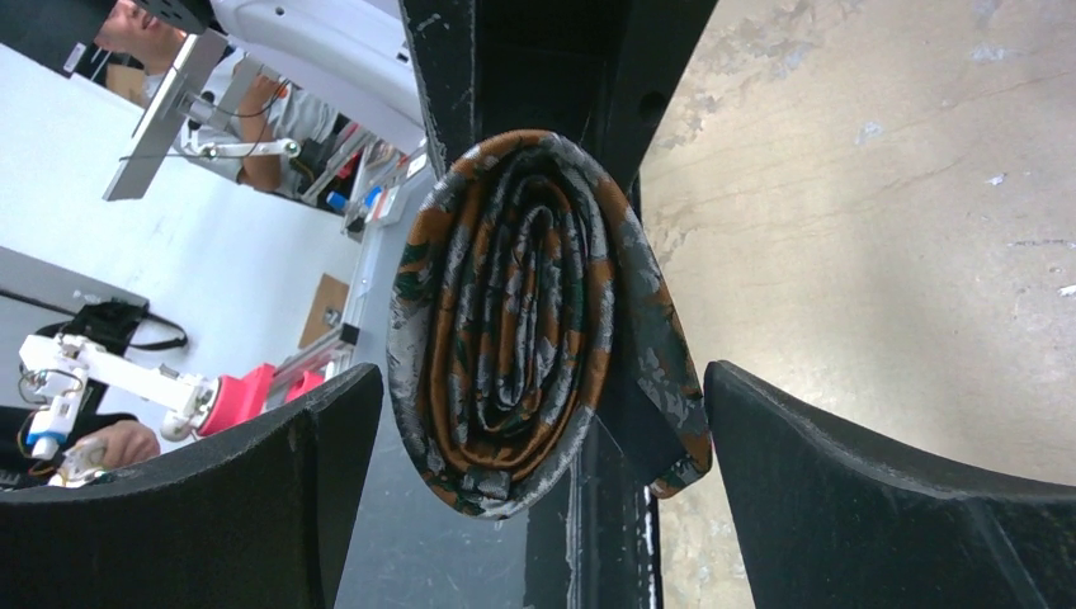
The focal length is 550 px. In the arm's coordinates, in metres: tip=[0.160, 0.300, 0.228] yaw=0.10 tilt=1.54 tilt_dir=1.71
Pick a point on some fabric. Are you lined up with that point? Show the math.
Fabric: at (528, 286)
Where the gripper would land if lowered vertically: (563, 380)
Error right in the picture ≈ 0.002 m
Error up in the picture ≈ 0.024 m
Picture right, in the arm's axes = (cos(yaw), sin(yaw)) = (cos(0.10), sin(0.10)) = (0.995, 0.100)
Picture up, in the arm's axes = (-sin(yaw), cos(yaw)) = (-0.100, 0.995)
Move = error right × picture right + error up × picture up = 0.002 × (0.995, 0.100) + 0.024 × (-0.100, 0.995) = (0.000, 0.024) m
Target = tip + move = (0.160, 0.300) + (0.000, 0.024) = (0.160, 0.324) m
Length of the move = √(0.000² + 0.024²) = 0.024 m
Lined up (within 0.02 m)? 0.024 ≥ 0.02, so no
